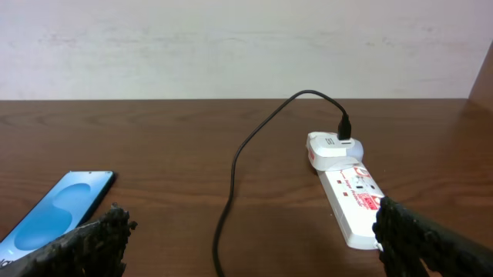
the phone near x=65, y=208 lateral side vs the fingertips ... left
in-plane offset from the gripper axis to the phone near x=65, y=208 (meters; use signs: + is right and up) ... (-0.222, -0.136)
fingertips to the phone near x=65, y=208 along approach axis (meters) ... 0.169
